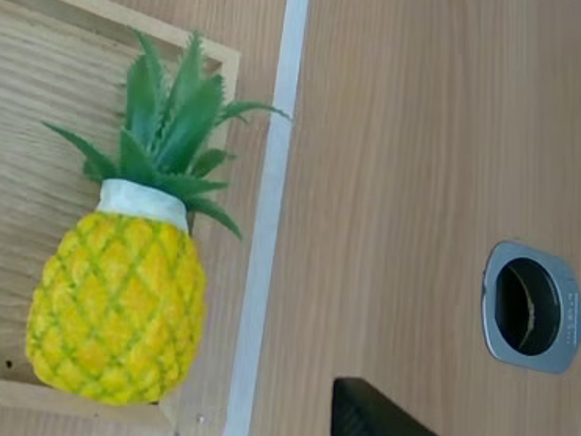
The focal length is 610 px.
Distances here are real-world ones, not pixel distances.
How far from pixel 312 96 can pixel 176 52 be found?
8.1 cm

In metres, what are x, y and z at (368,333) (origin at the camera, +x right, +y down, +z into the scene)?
(0.038, 0.057, 0.303)

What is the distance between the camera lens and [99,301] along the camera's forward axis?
179mm

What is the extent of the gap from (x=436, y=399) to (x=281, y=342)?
95 mm

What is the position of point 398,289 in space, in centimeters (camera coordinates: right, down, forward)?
(5.5, 3.7, 31.7)

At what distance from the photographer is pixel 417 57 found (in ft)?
1.155

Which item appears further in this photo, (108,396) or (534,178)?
(534,178)

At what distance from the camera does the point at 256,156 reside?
289 mm

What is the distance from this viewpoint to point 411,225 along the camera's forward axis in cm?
32.9

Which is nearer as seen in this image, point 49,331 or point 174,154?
point 49,331

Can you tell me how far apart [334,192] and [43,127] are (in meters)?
0.142

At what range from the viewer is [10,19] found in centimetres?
23.4

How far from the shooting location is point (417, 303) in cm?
32.2

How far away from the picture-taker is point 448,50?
0.366m

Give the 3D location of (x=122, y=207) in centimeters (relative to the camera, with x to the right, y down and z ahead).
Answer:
(-5.5, -0.3, 19.6)

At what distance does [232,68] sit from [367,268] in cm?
11.9

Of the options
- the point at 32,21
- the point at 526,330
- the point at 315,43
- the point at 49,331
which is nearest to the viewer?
the point at 49,331

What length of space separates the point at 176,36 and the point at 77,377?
0.481 ft

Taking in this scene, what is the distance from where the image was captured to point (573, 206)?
0.395m

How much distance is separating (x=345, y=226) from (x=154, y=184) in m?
0.130

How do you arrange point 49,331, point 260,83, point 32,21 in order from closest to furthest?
1. point 49,331
2. point 32,21
3. point 260,83

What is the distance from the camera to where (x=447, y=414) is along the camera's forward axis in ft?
1.047

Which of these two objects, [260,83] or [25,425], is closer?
[25,425]
